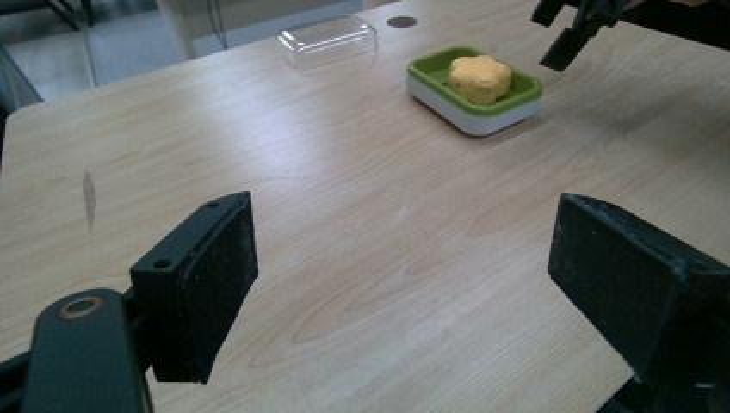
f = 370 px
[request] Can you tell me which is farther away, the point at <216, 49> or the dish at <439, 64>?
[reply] The point at <216, 49>.
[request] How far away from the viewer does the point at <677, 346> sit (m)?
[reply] 0.066 m.
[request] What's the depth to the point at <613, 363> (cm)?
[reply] 21.4 cm.
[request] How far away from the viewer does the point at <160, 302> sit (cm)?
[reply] 6.5 cm.
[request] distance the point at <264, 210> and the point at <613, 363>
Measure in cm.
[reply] 26.8 cm.
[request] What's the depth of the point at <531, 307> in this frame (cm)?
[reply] 24.2 cm.
